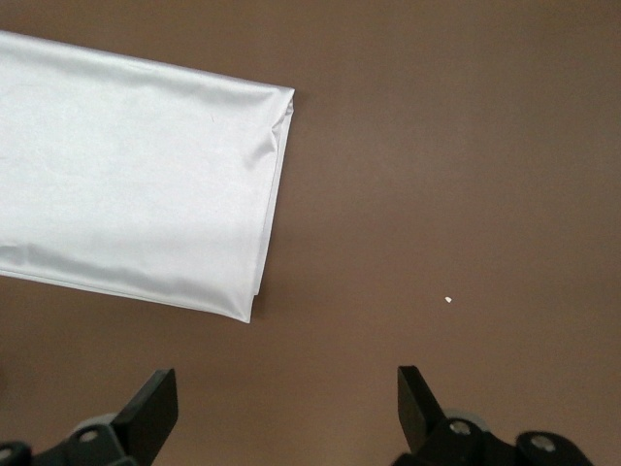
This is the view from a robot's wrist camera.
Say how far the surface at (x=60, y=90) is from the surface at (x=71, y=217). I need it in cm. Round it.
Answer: around 18 centimetres
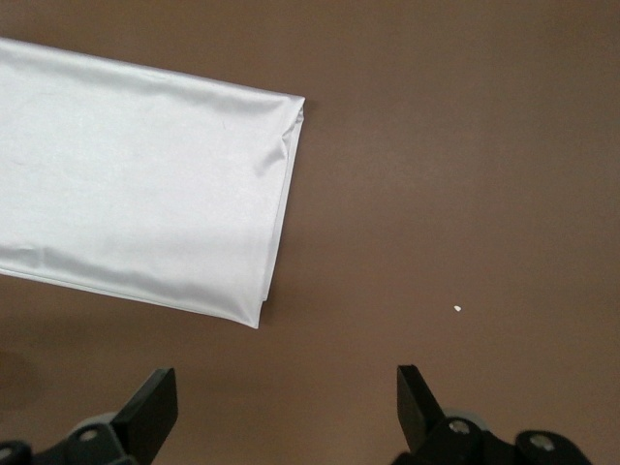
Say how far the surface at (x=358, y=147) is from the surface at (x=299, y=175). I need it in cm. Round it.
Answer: around 10 centimetres
